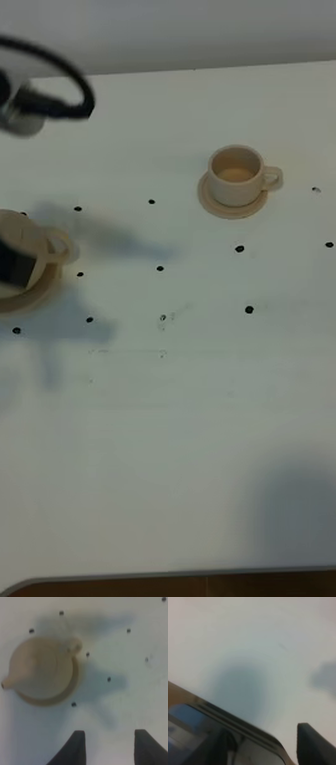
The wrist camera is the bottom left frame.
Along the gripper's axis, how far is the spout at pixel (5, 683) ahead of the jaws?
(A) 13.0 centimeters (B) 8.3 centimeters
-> (A)
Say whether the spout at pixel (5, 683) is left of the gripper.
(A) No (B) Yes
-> (B)
